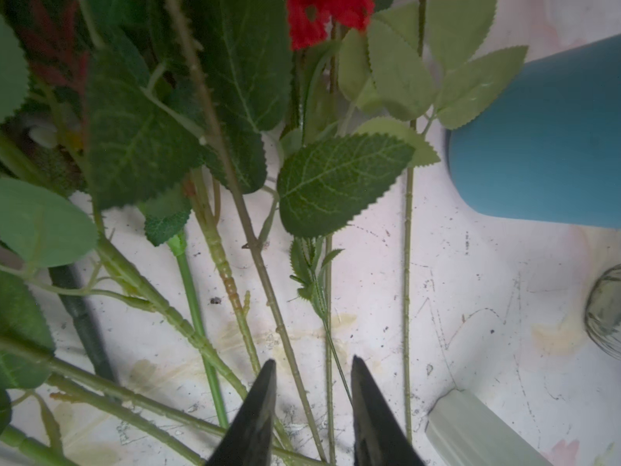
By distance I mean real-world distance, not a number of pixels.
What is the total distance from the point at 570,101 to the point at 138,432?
0.29m

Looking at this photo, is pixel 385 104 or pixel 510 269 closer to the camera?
pixel 385 104

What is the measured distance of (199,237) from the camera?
0.15m

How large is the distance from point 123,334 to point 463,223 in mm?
248

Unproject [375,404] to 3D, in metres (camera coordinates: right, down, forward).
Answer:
(0.018, 0.044, 0.073)

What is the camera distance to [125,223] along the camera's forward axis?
14.0cm

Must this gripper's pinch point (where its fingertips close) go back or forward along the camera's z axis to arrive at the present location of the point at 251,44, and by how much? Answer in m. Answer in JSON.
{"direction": "back", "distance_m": 0.019}

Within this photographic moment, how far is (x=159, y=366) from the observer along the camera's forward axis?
0.16m

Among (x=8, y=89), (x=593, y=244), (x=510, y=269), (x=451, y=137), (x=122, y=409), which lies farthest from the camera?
(x=593, y=244)

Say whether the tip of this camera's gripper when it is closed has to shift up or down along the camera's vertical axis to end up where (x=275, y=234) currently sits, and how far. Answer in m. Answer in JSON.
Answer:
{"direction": "up", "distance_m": 0.047}

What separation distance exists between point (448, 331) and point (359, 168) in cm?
21.1

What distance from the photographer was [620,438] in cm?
38.6

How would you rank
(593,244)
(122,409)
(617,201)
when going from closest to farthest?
(617,201) → (122,409) → (593,244)

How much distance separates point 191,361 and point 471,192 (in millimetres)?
216

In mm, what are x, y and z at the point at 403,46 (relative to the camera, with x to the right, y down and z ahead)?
(47, -89, 130)

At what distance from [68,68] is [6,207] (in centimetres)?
4.8

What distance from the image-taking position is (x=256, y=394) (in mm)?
78

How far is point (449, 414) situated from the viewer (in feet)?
0.76

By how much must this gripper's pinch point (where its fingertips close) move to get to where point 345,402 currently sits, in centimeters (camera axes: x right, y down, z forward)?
(2.7, 7.8, 11.4)

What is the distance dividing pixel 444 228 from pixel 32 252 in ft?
0.77

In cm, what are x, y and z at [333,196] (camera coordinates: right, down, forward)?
(0.8, -1.1, 8.5)

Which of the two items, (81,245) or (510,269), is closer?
(81,245)

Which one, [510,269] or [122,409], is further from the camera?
[510,269]

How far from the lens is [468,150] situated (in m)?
0.17

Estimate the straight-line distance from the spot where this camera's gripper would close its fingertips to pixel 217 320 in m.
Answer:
0.09

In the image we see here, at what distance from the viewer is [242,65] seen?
0.08m

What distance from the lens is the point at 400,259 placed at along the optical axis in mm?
201
